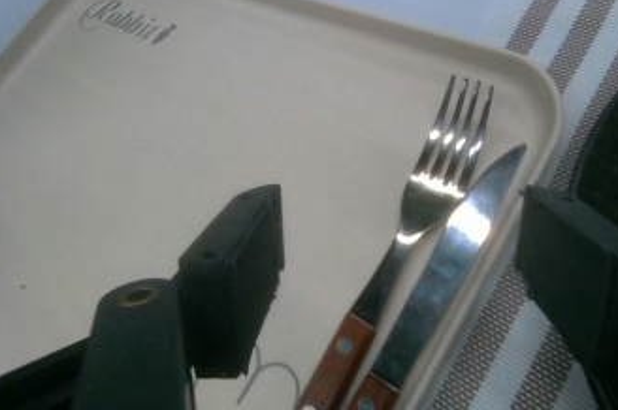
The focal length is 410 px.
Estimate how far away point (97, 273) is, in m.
0.214
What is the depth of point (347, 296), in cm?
17.2
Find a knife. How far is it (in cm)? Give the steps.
Pixel: (470, 222)
Edges: (425, 270), (458, 289)
Size in pixels = √((458 − 425)² + (289 − 270)²) = 38 px
Actual size ≈ 1.4 cm
Depth = focal length × actual size / size in pixels = 410 × 1.4 / 38 = 15.1 cm
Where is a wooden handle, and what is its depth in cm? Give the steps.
Pixel: (340, 365)
Edges: (320, 359), (353, 377)
Size in pixels = √((353 − 320)² + (377 − 359)²) = 38 px
Actual size ≈ 1.4 cm
Depth = focal length × actual size / size in pixels = 410 × 1.4 / 38 = 15.1 cm
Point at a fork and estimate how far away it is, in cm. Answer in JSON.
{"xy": [436, 187], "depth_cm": 17.7}
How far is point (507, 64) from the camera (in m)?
0.179
